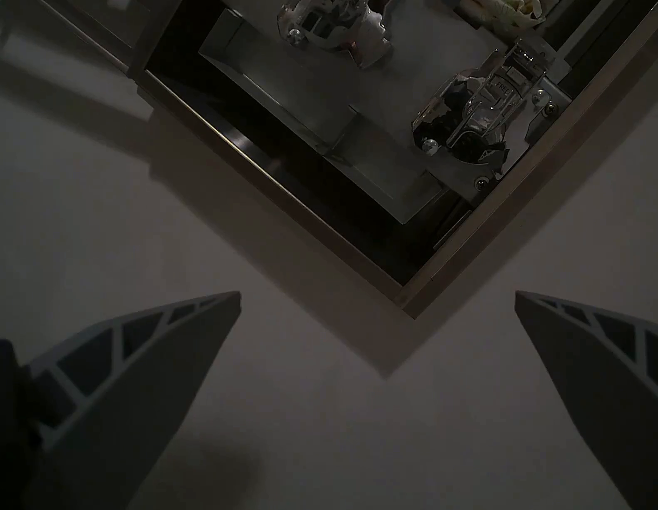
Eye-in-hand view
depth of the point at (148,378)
Around 78 mm.
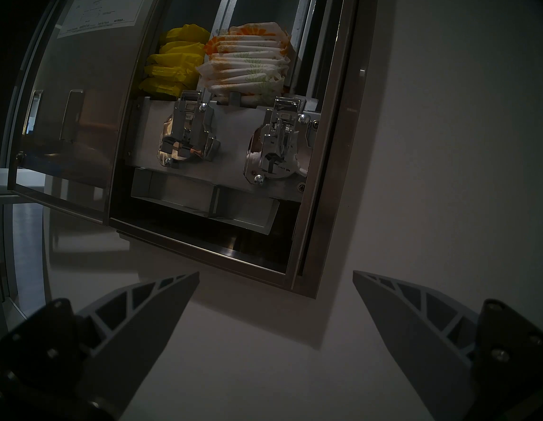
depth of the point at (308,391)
Around 301 mm.
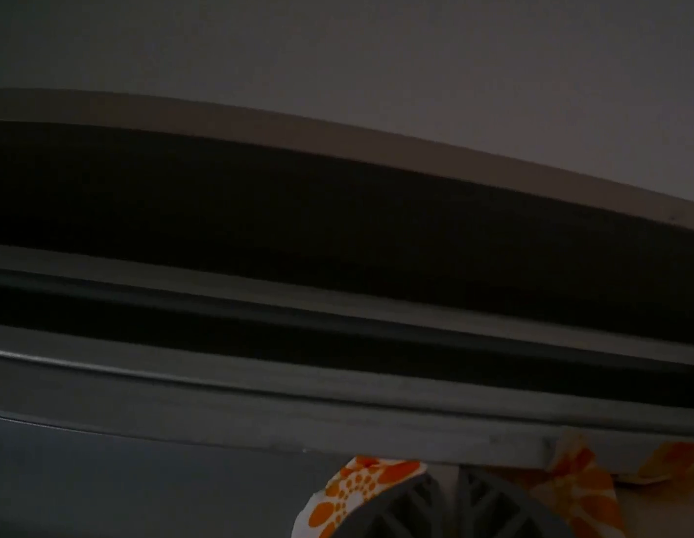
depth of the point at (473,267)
Around 126 mm.
